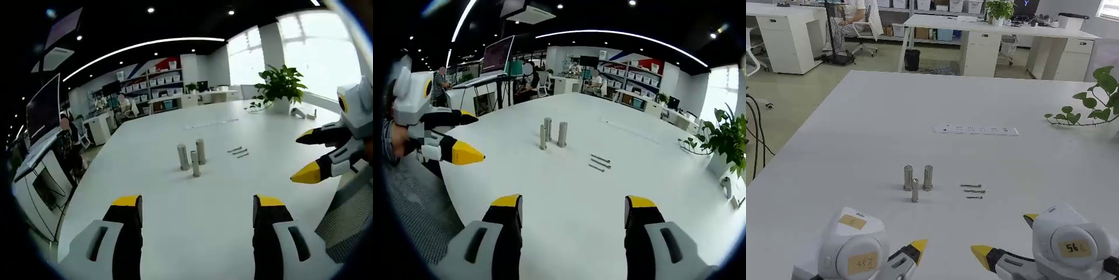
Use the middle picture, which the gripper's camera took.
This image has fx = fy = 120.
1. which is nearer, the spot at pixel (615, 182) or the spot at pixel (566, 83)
The spot at pixel (615, 182).
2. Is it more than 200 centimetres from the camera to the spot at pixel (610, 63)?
Yes.
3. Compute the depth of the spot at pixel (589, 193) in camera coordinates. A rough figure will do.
About 21 centimetres.
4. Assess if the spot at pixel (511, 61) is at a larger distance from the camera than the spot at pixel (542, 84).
No.
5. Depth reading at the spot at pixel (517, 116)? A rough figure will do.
About 47 centimetres.
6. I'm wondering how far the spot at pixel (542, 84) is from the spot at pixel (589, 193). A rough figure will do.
About 267 centimetres.
